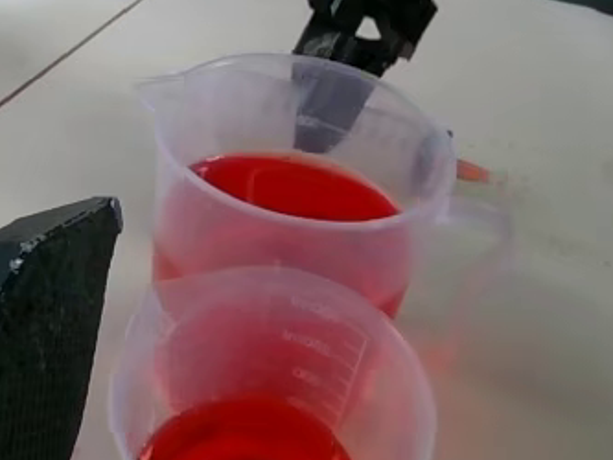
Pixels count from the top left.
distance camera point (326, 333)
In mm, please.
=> About 207 millimetres.
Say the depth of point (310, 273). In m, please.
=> About 0.203 metres.
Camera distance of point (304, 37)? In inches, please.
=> About 13.2 inches.
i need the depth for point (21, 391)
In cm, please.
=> About 7.0 centimetres.
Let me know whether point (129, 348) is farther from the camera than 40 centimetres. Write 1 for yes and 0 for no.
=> 0
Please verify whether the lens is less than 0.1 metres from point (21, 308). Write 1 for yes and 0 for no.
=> 1
